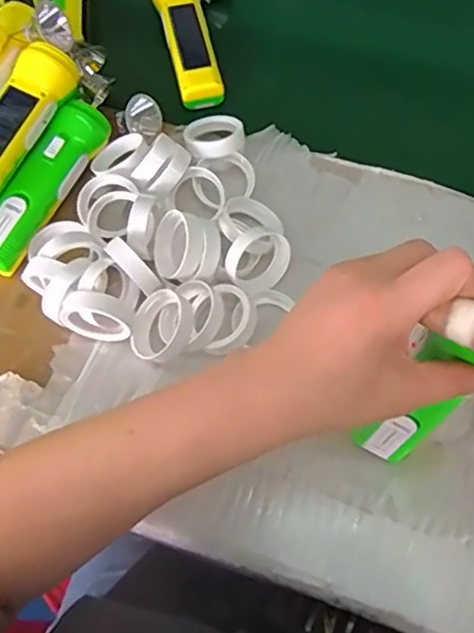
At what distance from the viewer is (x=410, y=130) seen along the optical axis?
2.760ft

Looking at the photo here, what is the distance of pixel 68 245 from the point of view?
0.469 metres

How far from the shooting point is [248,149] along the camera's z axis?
21.99 inches

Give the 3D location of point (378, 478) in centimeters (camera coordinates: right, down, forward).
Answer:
(9.8, 11.1, 43.4)

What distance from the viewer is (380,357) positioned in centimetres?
29.7

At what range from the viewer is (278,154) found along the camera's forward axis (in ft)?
1.815

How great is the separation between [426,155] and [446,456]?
542mm

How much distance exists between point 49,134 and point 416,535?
0.420 metres

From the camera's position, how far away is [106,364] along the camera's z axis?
1.567ft

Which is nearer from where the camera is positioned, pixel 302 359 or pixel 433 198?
pixel 302 359

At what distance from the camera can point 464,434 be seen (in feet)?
1.474

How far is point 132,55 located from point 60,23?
21.1 centimetres

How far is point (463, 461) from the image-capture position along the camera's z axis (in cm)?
43.8

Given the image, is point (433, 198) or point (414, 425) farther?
point (433, 198)

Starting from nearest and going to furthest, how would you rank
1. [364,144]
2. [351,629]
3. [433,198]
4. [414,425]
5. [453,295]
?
[453,295], [414,425], [351,629], [433,198], [364,144]

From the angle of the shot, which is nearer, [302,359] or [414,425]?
[302,359]

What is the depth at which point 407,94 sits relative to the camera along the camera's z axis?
81.4cm

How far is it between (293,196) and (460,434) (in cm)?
23.9

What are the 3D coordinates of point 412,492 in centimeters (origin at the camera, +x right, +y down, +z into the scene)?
(12.0, 11.8, 42.8)

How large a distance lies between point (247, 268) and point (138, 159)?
0.130 metres

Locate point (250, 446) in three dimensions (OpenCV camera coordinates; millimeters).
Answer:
(7, 64, 317)

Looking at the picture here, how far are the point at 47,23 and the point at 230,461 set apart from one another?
396 mm

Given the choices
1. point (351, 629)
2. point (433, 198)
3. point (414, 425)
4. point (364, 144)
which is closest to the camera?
point (414, 425)
